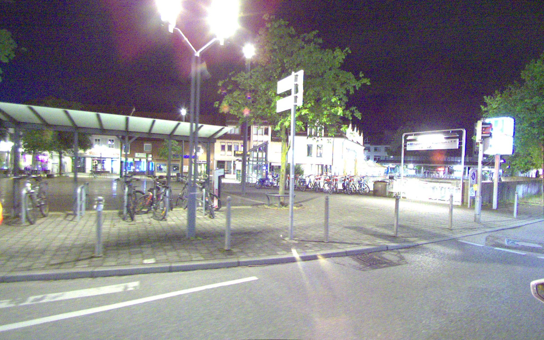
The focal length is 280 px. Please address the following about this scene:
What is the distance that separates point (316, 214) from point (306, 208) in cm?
150

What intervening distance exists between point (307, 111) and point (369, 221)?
13.2 feet

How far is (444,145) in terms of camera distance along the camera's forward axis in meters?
13.6

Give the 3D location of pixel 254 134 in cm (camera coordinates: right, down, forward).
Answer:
(-327, -601, 4653)

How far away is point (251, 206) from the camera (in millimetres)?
10069

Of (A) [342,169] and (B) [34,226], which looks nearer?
(B) [34,226]

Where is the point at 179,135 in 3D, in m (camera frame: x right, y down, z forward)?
(-2.98, -1.12, 8.80)

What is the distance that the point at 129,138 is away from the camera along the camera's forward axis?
8100 mm

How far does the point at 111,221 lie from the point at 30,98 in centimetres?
5814

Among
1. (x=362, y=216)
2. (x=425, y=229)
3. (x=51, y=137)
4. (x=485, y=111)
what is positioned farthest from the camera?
(x=51, y=137)

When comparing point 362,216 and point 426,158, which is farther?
point 426,158

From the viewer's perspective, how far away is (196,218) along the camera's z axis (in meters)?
7.48

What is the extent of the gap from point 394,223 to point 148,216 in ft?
22.1

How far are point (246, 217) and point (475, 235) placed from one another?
5720mm

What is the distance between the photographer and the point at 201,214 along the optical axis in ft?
26.0

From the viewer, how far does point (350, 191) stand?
18214 millimetres

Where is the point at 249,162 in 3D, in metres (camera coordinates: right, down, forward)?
(-2.94, -1.13, 33.13)

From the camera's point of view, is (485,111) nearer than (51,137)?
Yes

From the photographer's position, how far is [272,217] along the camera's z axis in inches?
310

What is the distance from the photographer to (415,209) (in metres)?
10.7

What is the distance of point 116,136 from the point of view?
26.4 ft

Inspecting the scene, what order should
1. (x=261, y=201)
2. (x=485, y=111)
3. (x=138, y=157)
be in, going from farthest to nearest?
(x=138, y=157), (x=485, y=111), (x=261, y=201)

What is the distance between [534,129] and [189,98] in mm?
17268
